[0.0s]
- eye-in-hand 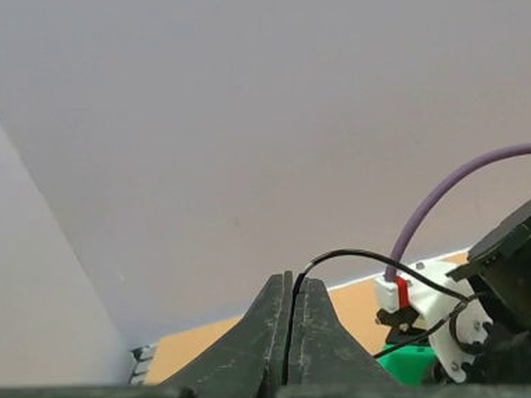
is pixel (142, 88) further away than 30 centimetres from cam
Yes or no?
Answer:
yes
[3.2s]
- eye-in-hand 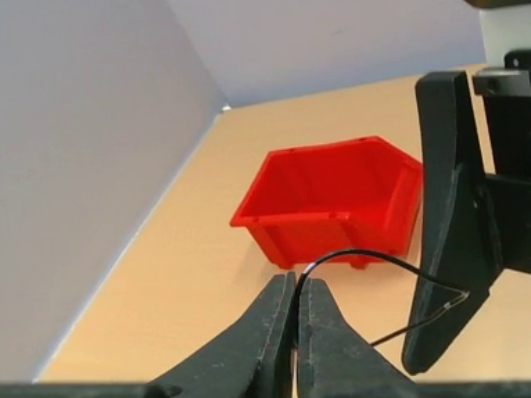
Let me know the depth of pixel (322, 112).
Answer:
around 82.5 centimetres
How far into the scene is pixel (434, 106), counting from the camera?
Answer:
around 21.9 centimetres
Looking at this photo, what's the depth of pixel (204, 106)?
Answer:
around 95.5 centimetres
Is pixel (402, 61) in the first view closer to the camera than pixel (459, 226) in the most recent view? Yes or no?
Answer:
no
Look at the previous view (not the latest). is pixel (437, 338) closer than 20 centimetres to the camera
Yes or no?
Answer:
no
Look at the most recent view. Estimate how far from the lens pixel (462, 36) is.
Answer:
around 74.0 centimetres
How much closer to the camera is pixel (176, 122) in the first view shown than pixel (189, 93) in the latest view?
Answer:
27.5 centimetres
